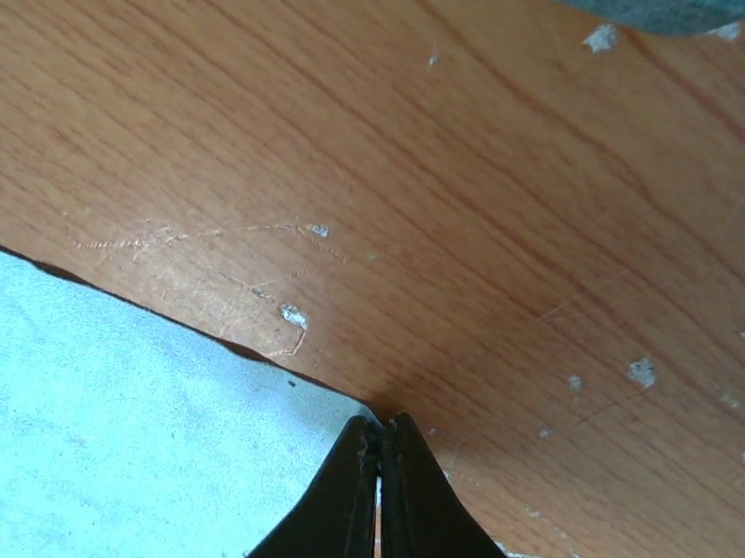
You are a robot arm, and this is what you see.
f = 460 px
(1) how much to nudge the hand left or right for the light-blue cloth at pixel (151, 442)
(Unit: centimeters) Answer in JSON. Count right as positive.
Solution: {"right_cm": -5.2}
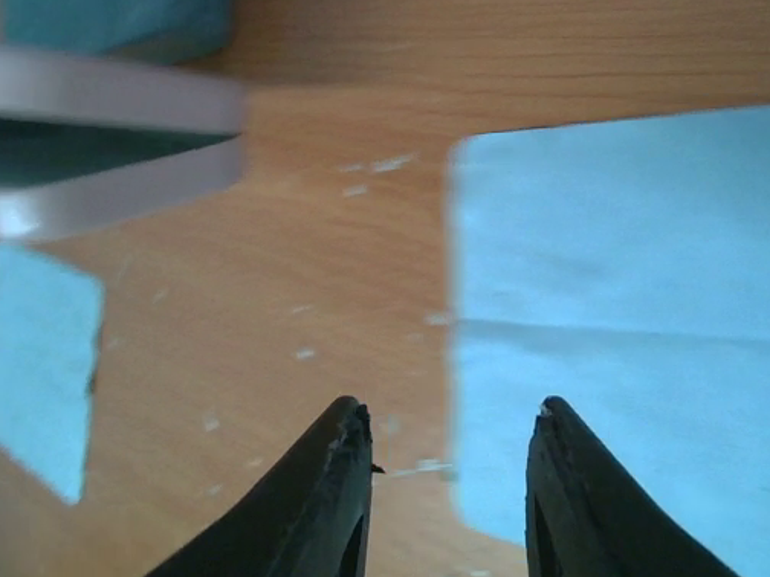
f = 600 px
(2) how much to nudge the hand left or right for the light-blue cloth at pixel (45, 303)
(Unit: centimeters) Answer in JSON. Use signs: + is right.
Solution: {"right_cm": -24.8}
